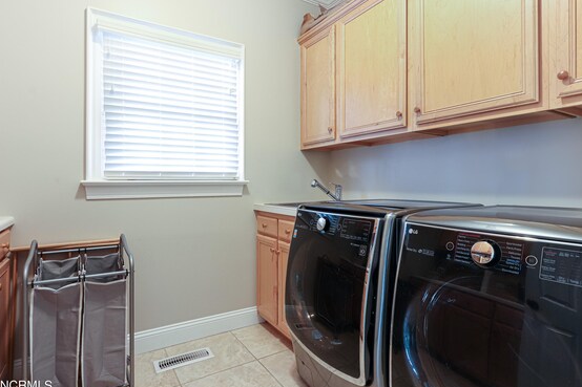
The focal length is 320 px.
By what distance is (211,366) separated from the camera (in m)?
1.97

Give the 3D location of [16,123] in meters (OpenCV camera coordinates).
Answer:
(-1.48, -0.38, 1.75)

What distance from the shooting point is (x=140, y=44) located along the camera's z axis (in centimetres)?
207

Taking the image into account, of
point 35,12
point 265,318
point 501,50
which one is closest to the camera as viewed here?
point 501,50

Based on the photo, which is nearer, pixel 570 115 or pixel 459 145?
pixel 570 115

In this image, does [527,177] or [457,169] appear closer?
[527,177]

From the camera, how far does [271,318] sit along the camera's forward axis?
91.7 inches

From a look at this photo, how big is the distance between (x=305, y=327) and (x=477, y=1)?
174 centimetres

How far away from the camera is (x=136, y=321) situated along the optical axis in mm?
2128

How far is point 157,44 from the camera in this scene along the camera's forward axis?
2.12 meters

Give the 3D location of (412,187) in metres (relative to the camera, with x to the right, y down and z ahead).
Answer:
(0.82, -0.04, 2.17)

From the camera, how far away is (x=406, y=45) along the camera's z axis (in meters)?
1.75

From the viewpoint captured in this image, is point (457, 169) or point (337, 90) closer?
point (457, 169)

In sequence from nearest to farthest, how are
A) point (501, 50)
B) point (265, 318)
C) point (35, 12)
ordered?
point (501, 50), point (35, 12), point (265, 318)

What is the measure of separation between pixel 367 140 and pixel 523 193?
3.00 ft

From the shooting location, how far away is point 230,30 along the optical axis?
2359mm

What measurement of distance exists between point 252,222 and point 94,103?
1.31m

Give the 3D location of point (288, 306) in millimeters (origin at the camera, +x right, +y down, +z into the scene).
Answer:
(-13, 613, 1782)

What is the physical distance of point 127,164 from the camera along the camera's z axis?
6.77ft

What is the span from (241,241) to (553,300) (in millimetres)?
1964

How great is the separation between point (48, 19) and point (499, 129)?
8.38ft

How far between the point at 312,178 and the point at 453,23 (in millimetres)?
1573

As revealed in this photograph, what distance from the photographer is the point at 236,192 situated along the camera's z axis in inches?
95.7
